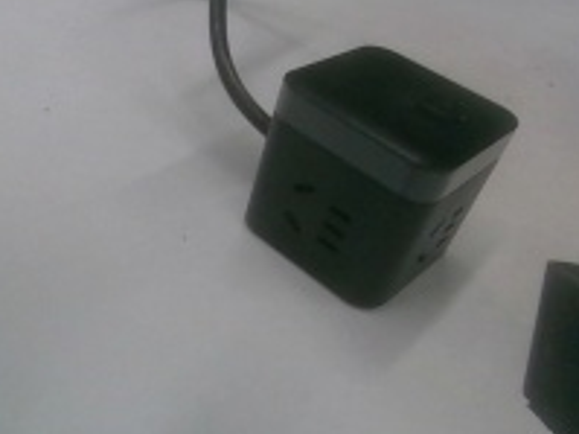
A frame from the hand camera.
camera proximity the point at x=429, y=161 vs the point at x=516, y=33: the point at x=429, y=161
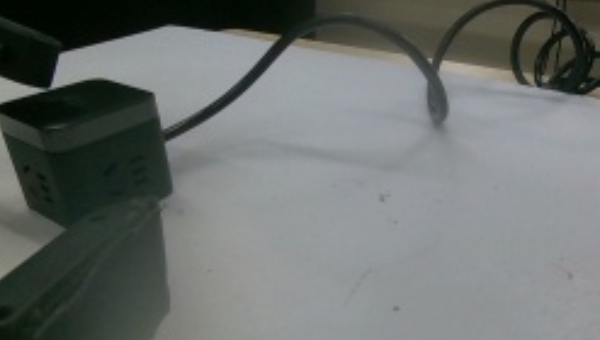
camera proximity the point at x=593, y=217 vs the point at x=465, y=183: the point at x=593, y=217
